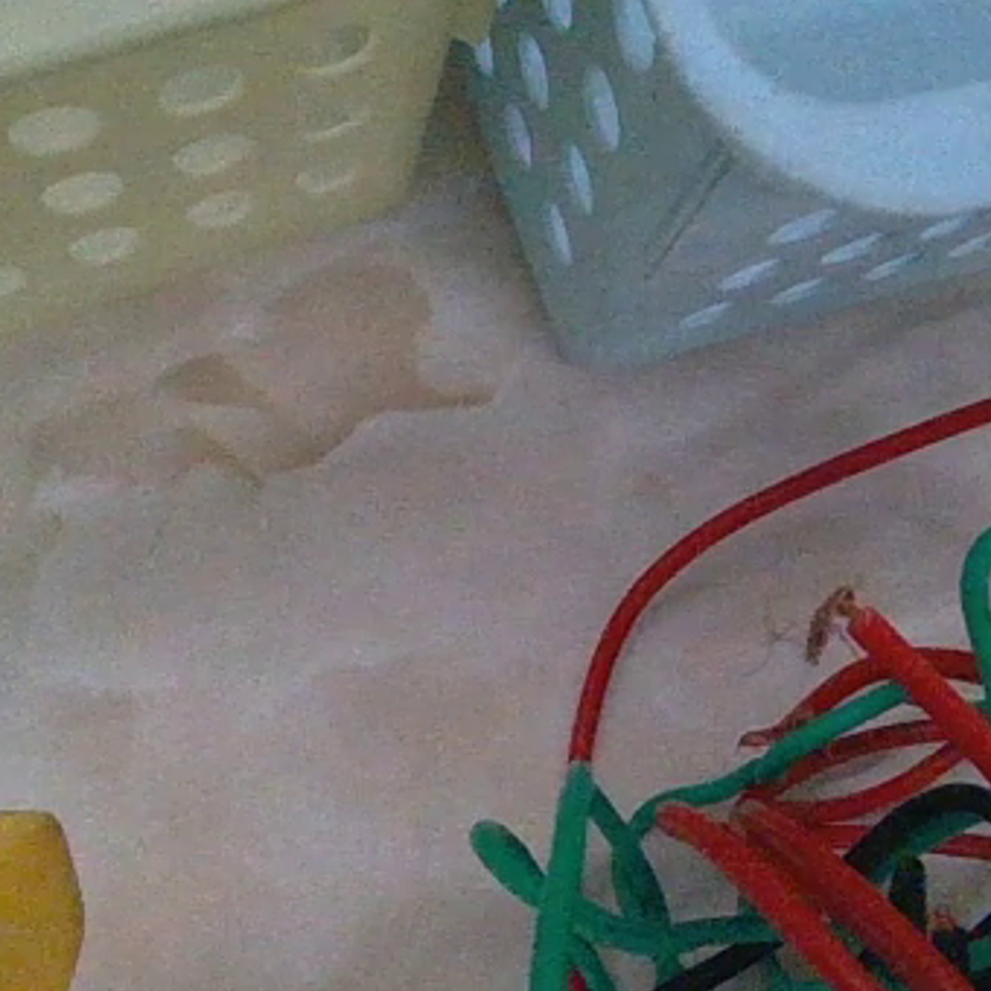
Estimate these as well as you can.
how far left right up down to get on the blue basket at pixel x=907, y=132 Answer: right by 2.7 cm, up by 5.5 cm
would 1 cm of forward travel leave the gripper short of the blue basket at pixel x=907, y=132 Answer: yes
